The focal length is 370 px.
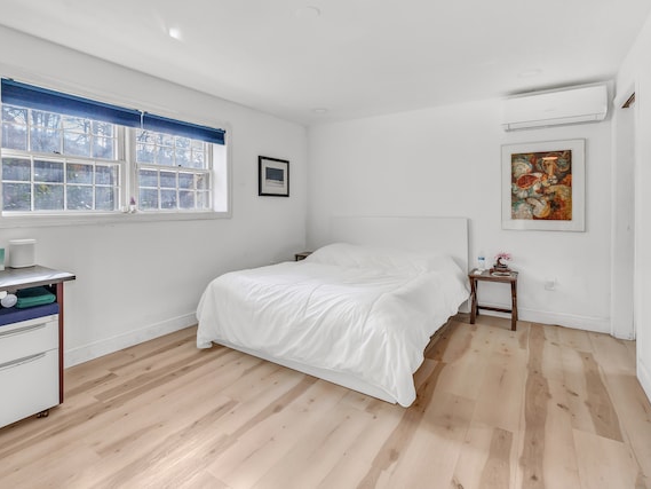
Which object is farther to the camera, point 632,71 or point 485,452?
point 632,71

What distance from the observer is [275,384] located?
2527 mm

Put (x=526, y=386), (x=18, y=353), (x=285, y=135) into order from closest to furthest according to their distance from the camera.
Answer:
(x=18, y=353)
(x=526, y=386)
(x=285, y=135)

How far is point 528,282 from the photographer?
3759mm

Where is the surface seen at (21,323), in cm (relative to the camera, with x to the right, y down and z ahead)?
(-166, 43, 200)

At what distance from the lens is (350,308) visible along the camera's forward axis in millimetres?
2407

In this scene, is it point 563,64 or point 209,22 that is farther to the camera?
point 563,64

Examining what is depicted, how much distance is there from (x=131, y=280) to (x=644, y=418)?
12.1ft

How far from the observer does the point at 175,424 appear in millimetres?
2061

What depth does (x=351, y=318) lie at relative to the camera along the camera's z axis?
2.37 metres

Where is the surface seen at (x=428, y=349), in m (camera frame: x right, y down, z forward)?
(0.87, 0.89, 3.09)

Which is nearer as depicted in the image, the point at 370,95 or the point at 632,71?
the point at 632,71

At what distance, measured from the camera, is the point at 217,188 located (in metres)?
3.98

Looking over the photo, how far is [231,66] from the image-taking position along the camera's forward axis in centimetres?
300

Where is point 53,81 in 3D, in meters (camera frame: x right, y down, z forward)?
(-1.94, -1.16, 2.60)

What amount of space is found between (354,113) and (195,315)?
2946 mm

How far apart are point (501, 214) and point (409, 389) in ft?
8.18

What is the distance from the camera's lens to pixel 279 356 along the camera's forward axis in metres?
2.68

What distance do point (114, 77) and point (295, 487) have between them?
3180 millimetres

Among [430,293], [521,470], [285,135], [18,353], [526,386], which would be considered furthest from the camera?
[285,135]

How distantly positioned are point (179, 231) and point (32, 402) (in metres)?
1.80

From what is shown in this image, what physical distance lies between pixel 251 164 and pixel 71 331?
7.93ft

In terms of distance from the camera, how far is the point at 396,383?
209 centimetres
